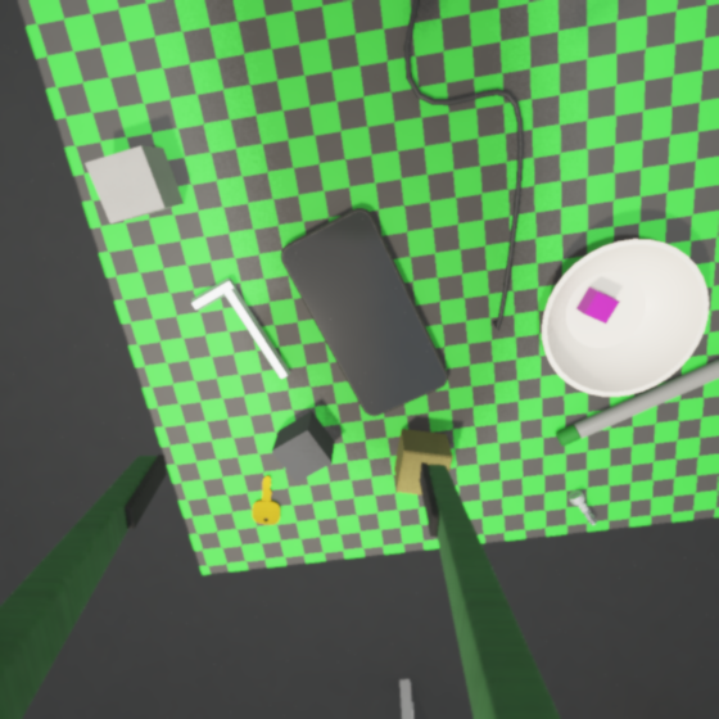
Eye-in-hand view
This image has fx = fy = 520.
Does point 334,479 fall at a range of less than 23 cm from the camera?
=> No
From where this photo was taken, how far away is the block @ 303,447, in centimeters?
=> 37.2 cm
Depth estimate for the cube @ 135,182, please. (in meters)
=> 0.307 m
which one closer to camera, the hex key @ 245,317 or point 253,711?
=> The hex key @ 245,317
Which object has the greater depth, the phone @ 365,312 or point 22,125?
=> Point 22,125
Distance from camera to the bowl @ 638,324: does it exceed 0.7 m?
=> No
